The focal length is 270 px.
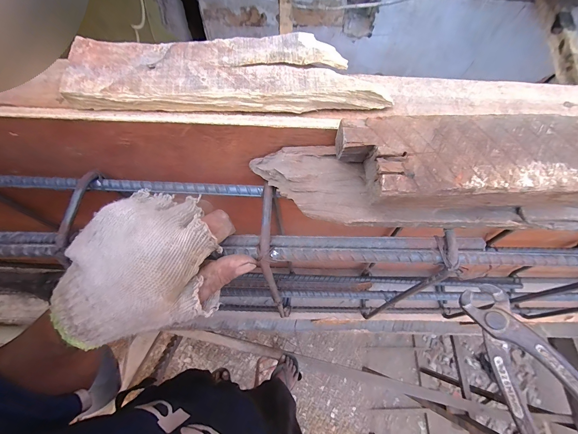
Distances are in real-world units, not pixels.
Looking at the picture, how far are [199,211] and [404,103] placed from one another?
19.7 cm

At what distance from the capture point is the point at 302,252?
23.6cm

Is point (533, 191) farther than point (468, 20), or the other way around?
point (468, 20)

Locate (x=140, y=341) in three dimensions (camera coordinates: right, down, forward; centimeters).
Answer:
(-85.9, 71.6, 157.0)

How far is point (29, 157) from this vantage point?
10.24 inches

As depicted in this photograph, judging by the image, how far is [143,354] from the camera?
1.582 meters

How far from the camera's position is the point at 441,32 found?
106.8 cm

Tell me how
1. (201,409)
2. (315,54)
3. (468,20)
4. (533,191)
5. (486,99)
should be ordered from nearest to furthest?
(533,191) < (315,54) < (486,99) < (201,409) < (468,20)

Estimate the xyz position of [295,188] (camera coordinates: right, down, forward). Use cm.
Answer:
(0.6, -2.5, 23.4)

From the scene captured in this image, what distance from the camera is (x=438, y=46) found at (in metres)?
1.113

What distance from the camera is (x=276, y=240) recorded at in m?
0.240

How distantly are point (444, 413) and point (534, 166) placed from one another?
1.902m

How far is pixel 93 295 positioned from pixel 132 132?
12.9cm

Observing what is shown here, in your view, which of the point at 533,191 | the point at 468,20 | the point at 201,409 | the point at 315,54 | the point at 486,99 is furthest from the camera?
the point at 468,20

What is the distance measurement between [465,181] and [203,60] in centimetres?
21.0

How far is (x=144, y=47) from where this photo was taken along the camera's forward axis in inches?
8.37

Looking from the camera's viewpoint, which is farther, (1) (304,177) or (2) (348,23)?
(2) (348,23)

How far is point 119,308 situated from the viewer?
7.45 inches

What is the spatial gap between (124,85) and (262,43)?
10.9 cm

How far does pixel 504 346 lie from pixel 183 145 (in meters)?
0.301

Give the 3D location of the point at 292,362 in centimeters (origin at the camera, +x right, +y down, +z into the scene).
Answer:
(1.8, 64.3, 120.8)

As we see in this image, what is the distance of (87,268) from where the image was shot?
0.637 ft

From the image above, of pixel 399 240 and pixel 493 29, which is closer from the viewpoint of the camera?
pixel 399 240
